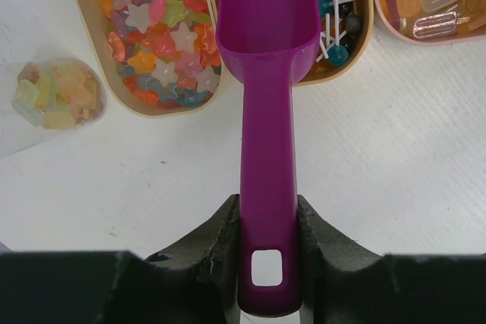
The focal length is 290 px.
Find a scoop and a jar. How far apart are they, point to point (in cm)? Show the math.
Scoop: at (268, 30), depth ≈ 15.1 cm
Jar: at (43, 97), depth ≈ 23.0 cm
Gap in the image plane ≈ 18.1 cm
Depth gap = 23.0 - 15.1 = 7.9 cm
Distance = √(gap in the image plane² + depth gap²) = √(18.1² + 7.9²) = 19.7 cm
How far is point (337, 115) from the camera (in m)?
0.253
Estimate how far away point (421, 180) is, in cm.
26.3
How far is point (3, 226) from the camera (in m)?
0.393
